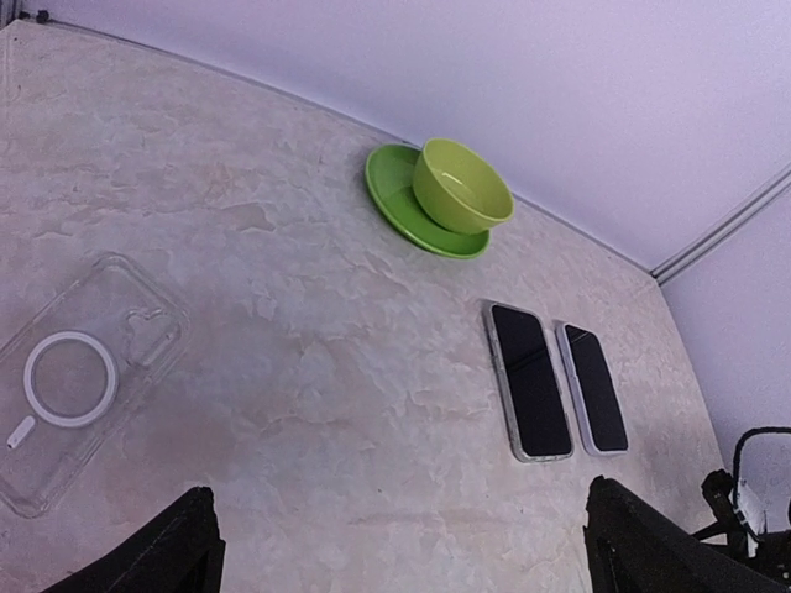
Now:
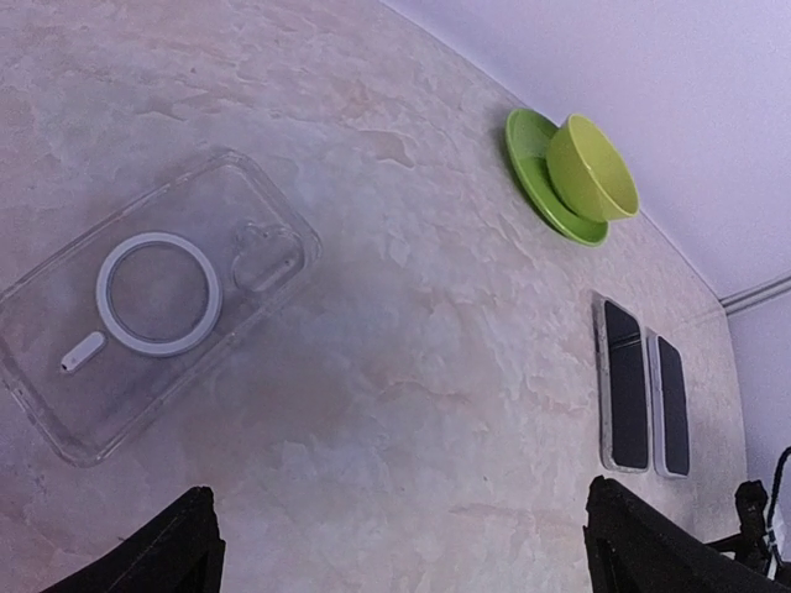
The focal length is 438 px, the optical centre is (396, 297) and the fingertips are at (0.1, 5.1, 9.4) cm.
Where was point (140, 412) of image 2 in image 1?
[69, 472]
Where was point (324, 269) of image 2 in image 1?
[199, 336]
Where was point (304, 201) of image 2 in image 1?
[177, 283]
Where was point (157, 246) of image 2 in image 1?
[64, 343]
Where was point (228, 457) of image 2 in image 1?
[141, 499]
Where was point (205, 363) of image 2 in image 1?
[113, 428]
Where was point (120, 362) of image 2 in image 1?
[50, 436]
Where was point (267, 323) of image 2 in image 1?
[157, 388]
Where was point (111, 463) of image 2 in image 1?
[53, 514]
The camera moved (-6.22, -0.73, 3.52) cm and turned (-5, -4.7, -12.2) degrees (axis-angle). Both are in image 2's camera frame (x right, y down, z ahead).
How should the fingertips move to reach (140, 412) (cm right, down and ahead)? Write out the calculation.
Same point in image 1: (69, 472)
Lens distortion: too large to triangulate
Depth ≈ 14.7 cm
Right of the camera ≈ -10.1 cm
Down from the camera ≈ 4.5 cm
From the fingertips = (right, down, depth) - fingertips = (-10.1, 4.5, 14.7) - (0.1, 5.1, 9.4) = (-10.2, -0.6, 5.3) cm
Between the fingers? no
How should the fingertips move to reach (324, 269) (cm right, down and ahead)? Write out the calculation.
Same point in image 1: (199, 336)
Lens distortion: too large to triangulate
Depth ≈ 22.0 cm
Right of the camera = (x - centre x) · depth / focal length = (324 - 396) · 22.0 / 438 = -3.6 cm
Down from the camera = (y - centre y) · depth / focal length = (269 - 297) · 22.0 / 438 = -1.4 cm
From the fingertips = (right, down, depth) - fingertips = (-3.6, -1.4, 22.0) - (0.1, 5.1, 9.4) = (-3.7, -6.5, 12.6) cm
Between the fingers? no
